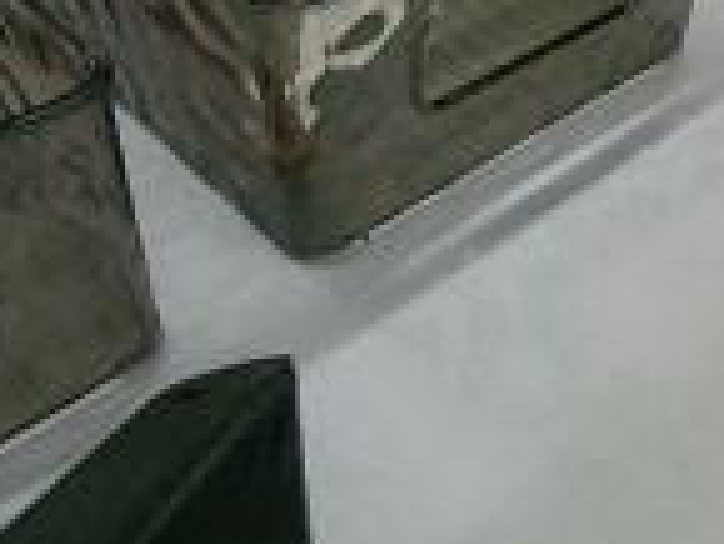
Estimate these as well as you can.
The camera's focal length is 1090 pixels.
1. What is the distance between the camera and the surface at (371, 486)?
(A) 57 mm
(B) 116 mm
(C) 237 mm
(C) 237 mm
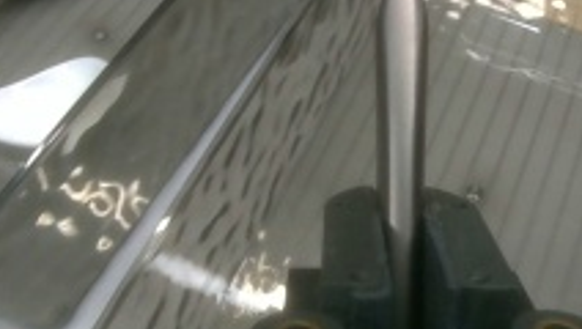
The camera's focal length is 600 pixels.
2. What is the distance between the camera and the surface at (468, 278)?
(A) 36 mm
(B) 74 mm
(B) 74 mm
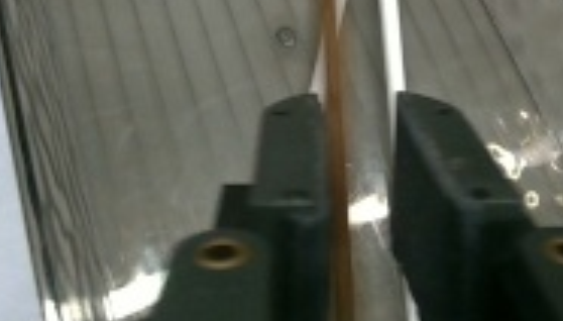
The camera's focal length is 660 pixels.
3. What is the distance between the camera and the surface at (470, 89)?
(A) 454 mm
(B) 51 mm
(C) 105 mm
(D) 219 mm
(D) 219 mm
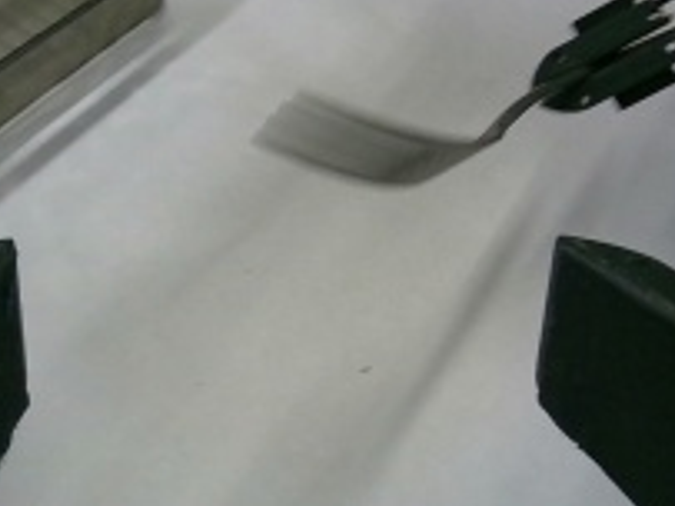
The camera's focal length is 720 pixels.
4. What is the distance between the camera and the surface at (487, 204)?
(A) 297 mm
(B) 39 mm
(C) 77 mm
(D) 151 mm
(A) 297 mm
